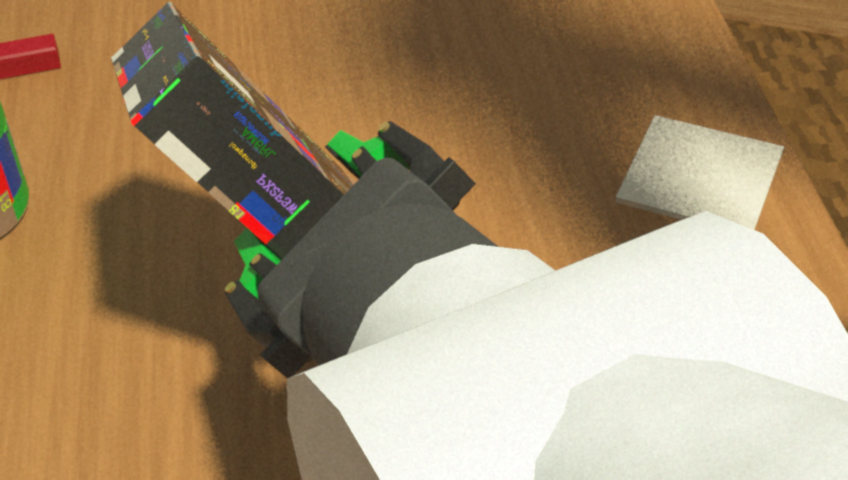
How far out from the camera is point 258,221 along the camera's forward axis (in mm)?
524

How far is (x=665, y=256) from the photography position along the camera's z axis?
12.73 inches

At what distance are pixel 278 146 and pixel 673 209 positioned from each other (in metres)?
0.256

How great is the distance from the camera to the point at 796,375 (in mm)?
299

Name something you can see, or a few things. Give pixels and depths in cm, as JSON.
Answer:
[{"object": "tile", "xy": [700, 173], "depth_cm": 70.6}]

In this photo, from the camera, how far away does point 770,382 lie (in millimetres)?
274

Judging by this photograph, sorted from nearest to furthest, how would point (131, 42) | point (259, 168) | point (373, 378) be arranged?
point (373, 378), point (259, 168), point (131, 42)

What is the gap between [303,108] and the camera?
0.760 m

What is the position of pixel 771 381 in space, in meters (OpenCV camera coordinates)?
(0.073, 0.030, 0.276)

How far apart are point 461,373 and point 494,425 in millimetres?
16

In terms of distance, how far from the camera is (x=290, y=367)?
0.476m

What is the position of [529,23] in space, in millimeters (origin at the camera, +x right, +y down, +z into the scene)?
(66, -135, 814)

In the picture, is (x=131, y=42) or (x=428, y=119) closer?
(x=131, y=42)

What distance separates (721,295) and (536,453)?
63 millimetres

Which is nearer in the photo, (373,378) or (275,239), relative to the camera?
(373,378)

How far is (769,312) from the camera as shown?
30.5 cm

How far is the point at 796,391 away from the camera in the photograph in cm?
26.7

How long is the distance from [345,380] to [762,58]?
72.87 inches
